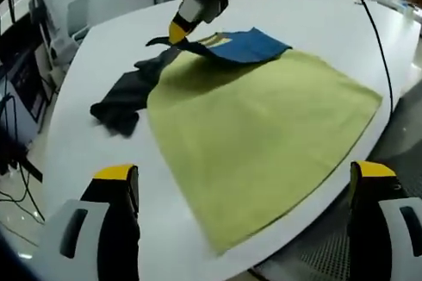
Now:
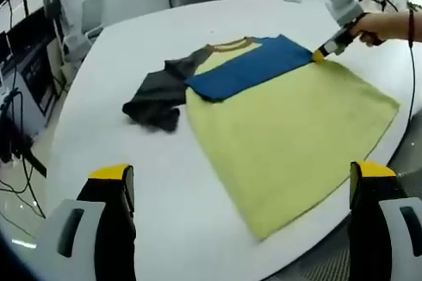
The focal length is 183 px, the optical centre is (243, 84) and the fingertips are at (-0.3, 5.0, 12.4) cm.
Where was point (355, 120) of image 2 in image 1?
[331, 116]
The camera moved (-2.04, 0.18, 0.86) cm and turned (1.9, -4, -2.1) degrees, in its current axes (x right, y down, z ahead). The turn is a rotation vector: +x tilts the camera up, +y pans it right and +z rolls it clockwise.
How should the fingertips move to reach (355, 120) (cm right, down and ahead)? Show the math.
In image 1: (331, 116)
Lens distortion: too large to triangulate
Depth ≈ 26.4 cm
Right of the camera ≈ 18.9 cm
Down from the camera ≈ 6.0 cm
From the fingertips = (right, down, depth) − fingertips = (18.9, 6.0, 26.4) − (-0.3, 5.0, 12.4) = (19.2, 1.0, 14.0) cm
Is that point where the fingertips would close? no
